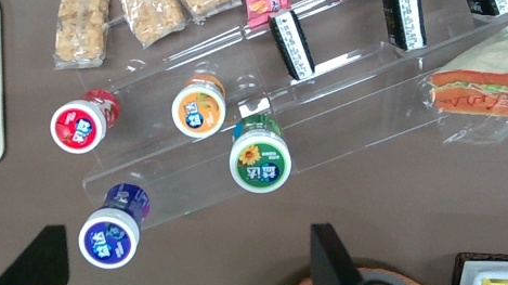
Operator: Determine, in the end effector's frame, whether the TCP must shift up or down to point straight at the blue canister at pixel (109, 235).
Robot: down
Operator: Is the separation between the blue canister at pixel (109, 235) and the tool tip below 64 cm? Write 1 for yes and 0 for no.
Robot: 1
